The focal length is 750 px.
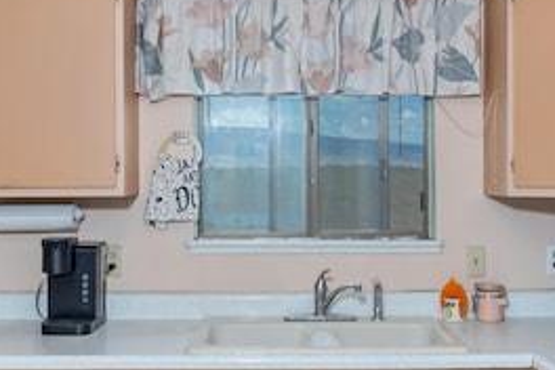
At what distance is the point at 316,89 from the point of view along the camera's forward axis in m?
2.65

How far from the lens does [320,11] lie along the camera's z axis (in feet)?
8.72

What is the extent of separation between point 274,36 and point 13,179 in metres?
1.00

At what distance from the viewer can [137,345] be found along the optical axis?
225cm

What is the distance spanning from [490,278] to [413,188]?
0.44m

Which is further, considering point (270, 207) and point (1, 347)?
point (270, 207)

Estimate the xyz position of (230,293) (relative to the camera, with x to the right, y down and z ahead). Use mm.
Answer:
(-170, 394, 2715)

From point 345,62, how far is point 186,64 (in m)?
0.56

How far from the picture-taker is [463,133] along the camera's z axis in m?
2.77

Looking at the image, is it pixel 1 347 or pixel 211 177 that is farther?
pixel 211 177

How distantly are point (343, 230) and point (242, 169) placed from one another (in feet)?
1.43

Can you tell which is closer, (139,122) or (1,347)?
(1,347)

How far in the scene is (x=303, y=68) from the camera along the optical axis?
8.68ft

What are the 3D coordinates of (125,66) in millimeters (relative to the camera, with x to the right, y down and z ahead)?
(-497, -387, 2495)

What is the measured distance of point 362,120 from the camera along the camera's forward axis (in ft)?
9.21

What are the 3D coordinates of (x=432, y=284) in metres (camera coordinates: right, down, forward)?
(0.57, 0.37, 2.74)

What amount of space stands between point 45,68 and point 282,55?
792 mm

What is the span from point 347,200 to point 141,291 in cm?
82

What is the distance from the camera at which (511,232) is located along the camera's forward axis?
108 inches

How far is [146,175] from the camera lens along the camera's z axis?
2744mm

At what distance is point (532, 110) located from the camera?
7.82 feet
